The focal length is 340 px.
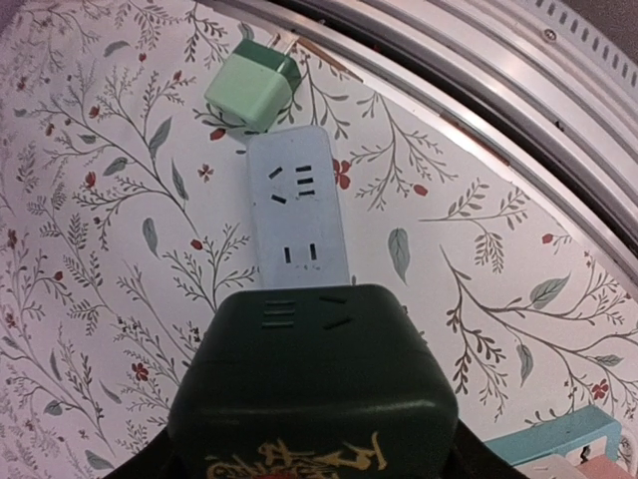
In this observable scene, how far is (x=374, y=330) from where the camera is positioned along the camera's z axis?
7.5 centimetres

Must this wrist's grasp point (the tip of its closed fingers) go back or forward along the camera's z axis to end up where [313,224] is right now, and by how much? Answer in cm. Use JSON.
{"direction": "forward", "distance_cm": 7.2}

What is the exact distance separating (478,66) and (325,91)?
0.10 metres

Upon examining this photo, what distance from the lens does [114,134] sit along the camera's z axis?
0.21 metres

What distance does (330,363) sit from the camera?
2.51 inches

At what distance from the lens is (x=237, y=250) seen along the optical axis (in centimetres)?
19.7

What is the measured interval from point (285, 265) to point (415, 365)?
0.11 metres

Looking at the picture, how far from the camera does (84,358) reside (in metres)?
0.21

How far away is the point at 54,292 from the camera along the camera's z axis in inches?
8.37

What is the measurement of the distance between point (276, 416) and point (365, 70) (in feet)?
0.72

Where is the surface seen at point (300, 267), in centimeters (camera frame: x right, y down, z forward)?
(-0.8, 1.6, 16.4)

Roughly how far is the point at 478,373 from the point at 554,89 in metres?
0.19

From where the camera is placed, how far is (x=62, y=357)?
0.686 ft

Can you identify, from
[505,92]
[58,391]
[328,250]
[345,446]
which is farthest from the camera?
[58,391]

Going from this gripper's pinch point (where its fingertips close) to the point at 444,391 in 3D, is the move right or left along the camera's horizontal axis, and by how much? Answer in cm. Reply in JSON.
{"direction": "right", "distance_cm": 2.3}

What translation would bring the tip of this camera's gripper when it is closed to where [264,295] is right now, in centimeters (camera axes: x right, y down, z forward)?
(-1.5, -3.5, 0.4)

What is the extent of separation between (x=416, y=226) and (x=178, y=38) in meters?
0.22

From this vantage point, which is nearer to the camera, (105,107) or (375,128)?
(375,128)

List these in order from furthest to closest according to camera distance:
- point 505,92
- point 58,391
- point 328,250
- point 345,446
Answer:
point 58,391 > point 505,92 > point 328,250 > point 345,446

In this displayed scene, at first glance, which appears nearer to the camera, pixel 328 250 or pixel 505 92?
pixel 328 250

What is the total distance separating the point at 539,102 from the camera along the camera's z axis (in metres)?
0.18

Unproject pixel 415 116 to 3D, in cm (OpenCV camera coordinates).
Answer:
(5.9, -7.1, 19.0)

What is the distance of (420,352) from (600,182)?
0.686 ft

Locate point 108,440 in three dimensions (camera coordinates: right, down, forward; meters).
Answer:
(-0.165, 0.163, 0.200)

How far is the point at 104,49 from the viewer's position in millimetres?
223

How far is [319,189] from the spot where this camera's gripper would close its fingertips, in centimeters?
10.5

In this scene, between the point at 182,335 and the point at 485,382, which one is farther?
the point at 182,335
